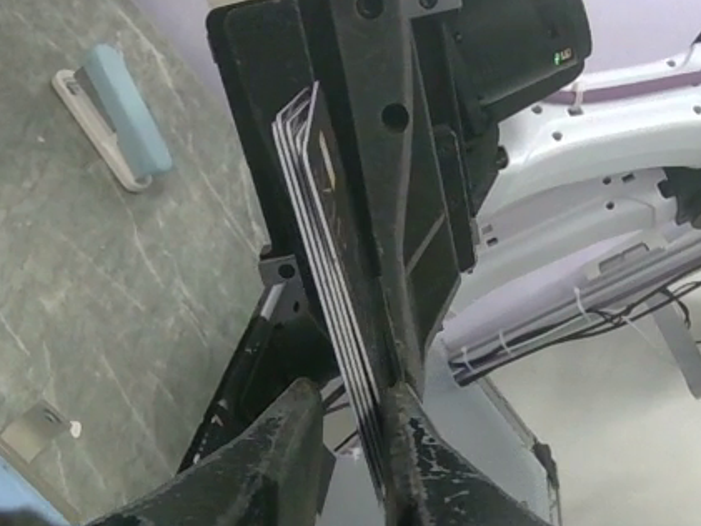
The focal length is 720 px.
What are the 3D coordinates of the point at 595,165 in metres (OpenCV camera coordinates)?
(0.141, -0.056, 0.410)

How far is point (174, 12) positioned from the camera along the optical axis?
789 mm

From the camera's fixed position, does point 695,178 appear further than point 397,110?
Yes

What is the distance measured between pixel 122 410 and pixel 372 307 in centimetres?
32.3

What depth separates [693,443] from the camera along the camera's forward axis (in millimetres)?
1129

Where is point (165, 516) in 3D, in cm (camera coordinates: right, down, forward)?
(-2.0, 2.7, 7.7)

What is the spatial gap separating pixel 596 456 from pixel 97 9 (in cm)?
96.8

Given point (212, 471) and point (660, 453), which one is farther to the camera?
point (660, 453)

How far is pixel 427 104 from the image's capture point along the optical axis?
243mm

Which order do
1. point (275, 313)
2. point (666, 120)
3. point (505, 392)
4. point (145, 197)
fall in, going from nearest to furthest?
point (666, 120) < point (145, 197) < point (275, 313) < point (505, 392)

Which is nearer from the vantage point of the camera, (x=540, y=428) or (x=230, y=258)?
(x=230, y=258)

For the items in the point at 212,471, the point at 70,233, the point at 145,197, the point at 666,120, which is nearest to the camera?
the point at 212,471

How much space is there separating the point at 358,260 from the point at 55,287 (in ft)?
1.091

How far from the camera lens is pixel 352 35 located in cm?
20.8

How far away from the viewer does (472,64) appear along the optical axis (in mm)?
299

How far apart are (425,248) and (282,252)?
0.056 meters

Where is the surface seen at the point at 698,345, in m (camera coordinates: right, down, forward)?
(0.437, 0.103, 0.876)

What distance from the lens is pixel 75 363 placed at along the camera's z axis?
1.472 feet

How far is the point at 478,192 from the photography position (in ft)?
1.196

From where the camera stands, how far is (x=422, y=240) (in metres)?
0.219

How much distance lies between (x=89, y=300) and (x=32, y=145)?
0.120 m

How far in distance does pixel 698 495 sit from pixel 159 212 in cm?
104.0

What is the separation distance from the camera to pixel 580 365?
1090mm
